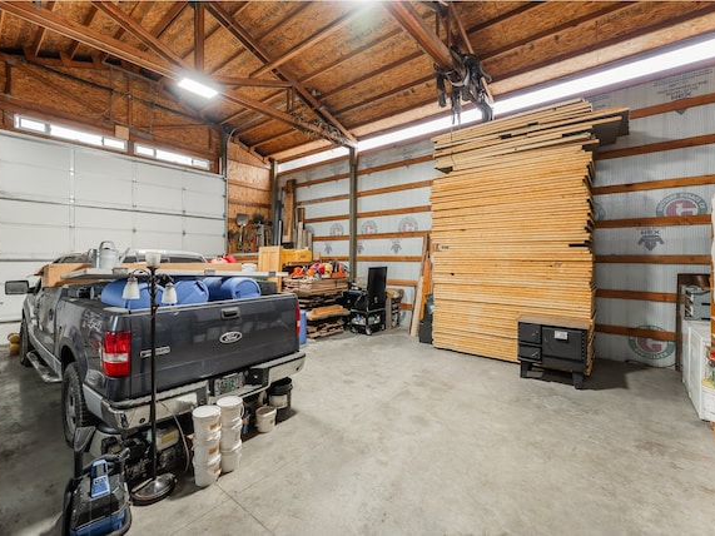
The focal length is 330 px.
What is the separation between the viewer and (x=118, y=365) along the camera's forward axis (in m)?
2.04

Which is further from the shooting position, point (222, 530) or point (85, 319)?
point (85, 319)

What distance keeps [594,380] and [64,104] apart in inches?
451

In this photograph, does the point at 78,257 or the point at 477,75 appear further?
the point at 477,75

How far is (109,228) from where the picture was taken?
7.48m

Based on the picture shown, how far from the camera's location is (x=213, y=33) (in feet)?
21.2

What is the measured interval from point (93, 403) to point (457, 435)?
9.91 ft

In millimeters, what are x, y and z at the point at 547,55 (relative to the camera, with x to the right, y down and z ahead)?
(3420, -3835, 6077)

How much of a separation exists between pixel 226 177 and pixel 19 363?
6650 millimetres

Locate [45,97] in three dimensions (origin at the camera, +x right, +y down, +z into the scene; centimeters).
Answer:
(-678, -371, 674)

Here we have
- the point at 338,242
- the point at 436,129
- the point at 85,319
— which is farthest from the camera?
the point at 338,242

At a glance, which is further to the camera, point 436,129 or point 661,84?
point 436,129

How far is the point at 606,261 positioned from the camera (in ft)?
19.3

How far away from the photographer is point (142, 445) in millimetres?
2232

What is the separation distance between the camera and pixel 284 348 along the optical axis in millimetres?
3188

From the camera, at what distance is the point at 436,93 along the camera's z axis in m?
7.38

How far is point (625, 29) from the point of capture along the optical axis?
539 cm

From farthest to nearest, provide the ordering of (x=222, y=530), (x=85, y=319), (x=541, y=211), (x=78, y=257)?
(x=541, y=211) → (x=78, y=257) → (x=85, y=319) → (x=222, y=530)

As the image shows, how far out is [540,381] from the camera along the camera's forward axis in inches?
185

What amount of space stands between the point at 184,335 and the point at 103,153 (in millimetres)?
7580

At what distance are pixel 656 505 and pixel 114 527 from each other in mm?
3451

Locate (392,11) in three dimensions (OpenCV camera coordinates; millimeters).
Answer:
(439, -3294, 4224)

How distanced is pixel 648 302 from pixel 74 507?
7.43 m
